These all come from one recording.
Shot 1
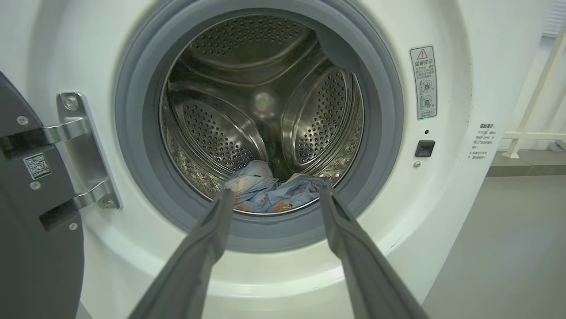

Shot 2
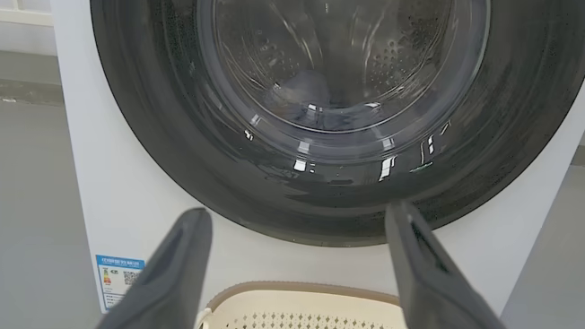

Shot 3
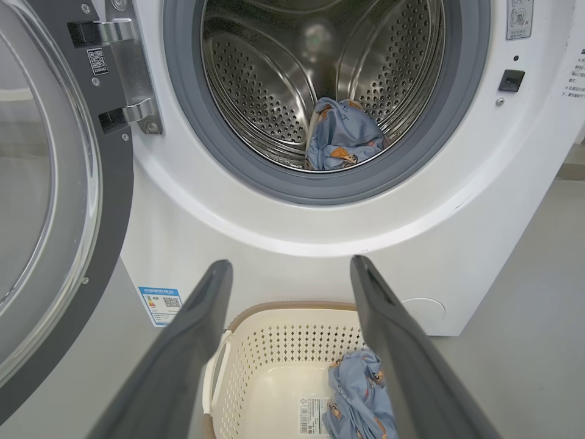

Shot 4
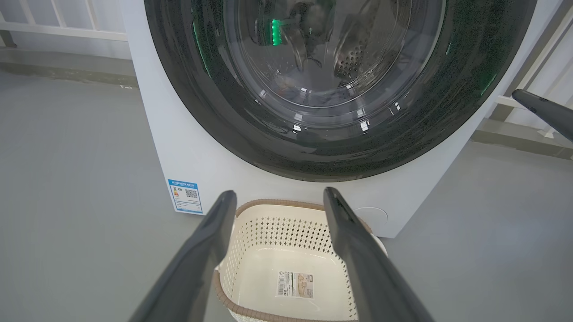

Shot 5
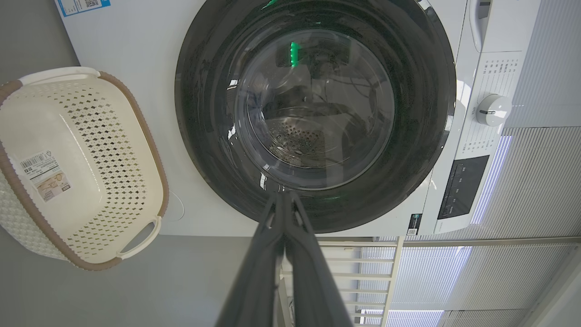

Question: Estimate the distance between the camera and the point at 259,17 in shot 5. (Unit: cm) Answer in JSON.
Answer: {"answer_cm": 33.0}

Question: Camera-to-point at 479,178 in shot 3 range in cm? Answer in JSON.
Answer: {"answer_cm": 35.6}

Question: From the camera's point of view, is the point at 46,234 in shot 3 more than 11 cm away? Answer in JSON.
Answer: {"answer": true}

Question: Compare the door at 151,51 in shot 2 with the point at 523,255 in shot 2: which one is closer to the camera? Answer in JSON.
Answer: {"answer": "door at 151,51 in shot 2"}

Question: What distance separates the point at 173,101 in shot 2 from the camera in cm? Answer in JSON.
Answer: {"answer_cm": 46.1}

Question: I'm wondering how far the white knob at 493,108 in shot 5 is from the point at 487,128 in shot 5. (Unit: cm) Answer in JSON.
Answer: {"answer_cm": 4.9}

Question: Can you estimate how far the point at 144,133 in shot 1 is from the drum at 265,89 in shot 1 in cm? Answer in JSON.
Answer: {"answer_cm": 34.8}

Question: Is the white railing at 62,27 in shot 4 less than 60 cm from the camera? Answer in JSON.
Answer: {"answer": false}

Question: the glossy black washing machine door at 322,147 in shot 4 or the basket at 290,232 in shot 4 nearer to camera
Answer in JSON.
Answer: {"answer": "glossy black washing machine door"}

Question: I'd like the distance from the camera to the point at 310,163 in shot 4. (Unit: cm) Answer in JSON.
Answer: {"answer_cm": 39.3}

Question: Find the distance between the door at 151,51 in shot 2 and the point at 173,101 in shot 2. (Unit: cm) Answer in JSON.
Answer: {"answer_cm": 5.7}

